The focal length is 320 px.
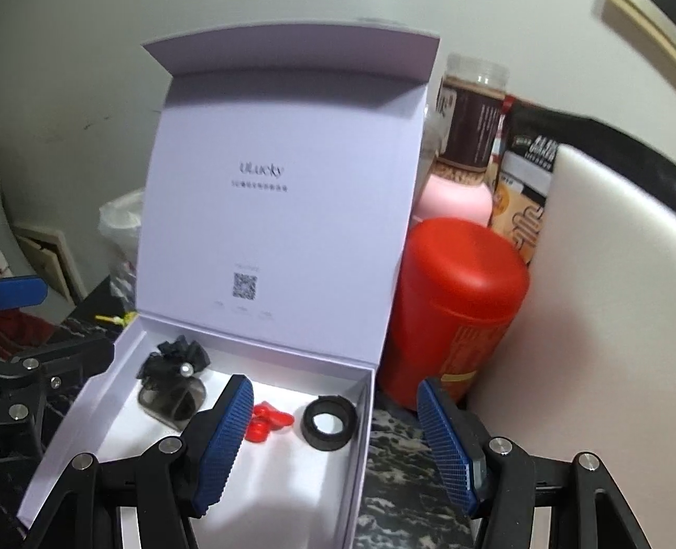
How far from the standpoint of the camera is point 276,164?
227mm

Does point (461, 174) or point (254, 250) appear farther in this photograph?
point (461, 174)

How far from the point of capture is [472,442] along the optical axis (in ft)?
0.228

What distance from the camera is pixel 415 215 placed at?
27.3cm

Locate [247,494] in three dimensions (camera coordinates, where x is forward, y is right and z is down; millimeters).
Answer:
(195, -69, 165)

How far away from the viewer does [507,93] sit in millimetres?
289

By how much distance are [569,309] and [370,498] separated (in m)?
0.195

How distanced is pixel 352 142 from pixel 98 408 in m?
0.297

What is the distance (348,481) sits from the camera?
207 mm

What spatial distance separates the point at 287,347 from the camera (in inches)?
9.69

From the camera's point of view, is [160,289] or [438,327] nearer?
[438,327]

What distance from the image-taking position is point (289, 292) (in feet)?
0.780

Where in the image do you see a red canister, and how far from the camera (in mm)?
[453, 315], 198 mm

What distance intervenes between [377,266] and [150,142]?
1.450 ft

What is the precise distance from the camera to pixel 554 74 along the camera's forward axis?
257 millimetres

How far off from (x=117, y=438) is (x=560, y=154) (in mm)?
404

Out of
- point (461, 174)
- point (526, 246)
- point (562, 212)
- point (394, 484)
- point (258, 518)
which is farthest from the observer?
point (461, 174)

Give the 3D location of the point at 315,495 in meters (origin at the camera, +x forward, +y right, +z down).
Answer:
(0.201, -0.017, 0.166)
